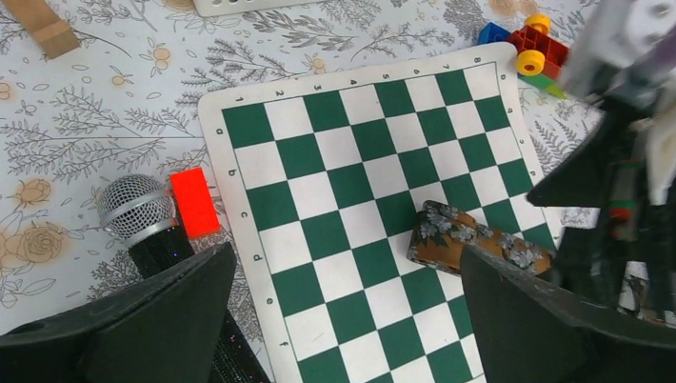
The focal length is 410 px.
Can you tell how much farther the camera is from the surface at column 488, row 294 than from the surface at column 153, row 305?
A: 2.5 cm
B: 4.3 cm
A
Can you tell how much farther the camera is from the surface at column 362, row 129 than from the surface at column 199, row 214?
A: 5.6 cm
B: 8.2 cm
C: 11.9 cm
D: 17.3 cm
B
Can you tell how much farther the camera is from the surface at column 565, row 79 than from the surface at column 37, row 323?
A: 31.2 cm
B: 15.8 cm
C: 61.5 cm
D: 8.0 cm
D
